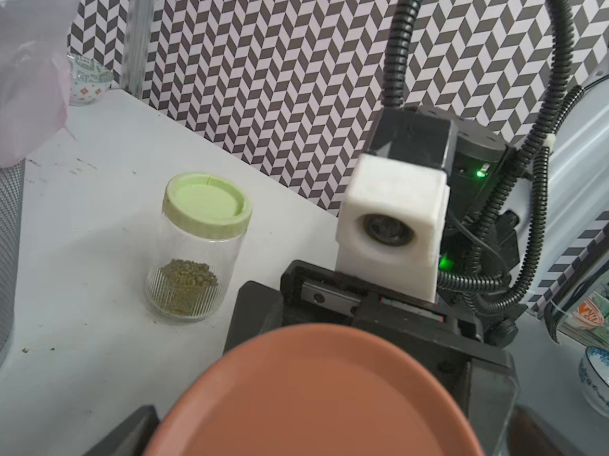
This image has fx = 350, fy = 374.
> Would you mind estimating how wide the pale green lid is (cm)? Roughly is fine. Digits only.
8
